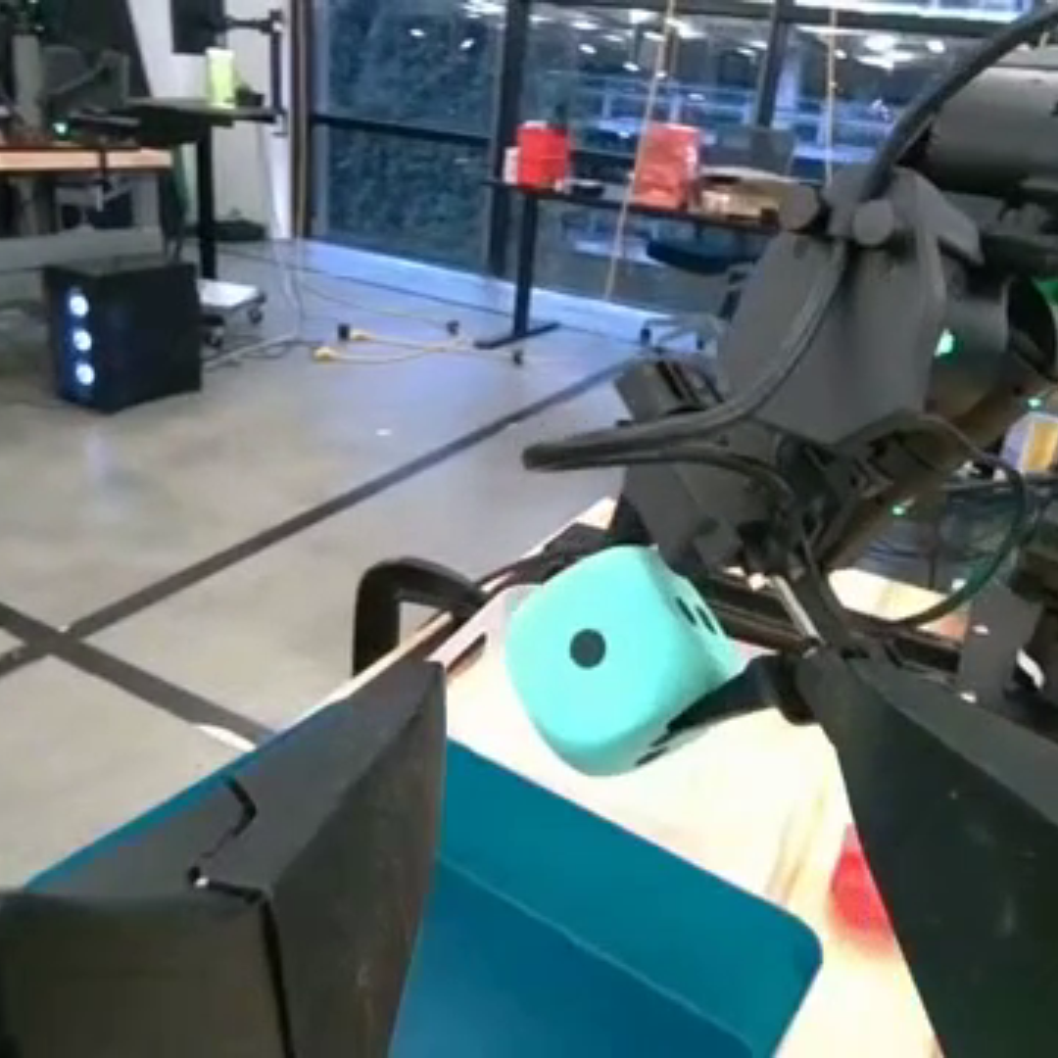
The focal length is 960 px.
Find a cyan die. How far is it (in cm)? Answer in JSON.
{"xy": [618, 659], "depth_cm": 40.2}
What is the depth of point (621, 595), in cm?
40.8
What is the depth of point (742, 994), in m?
0.398
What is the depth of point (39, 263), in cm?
327.2
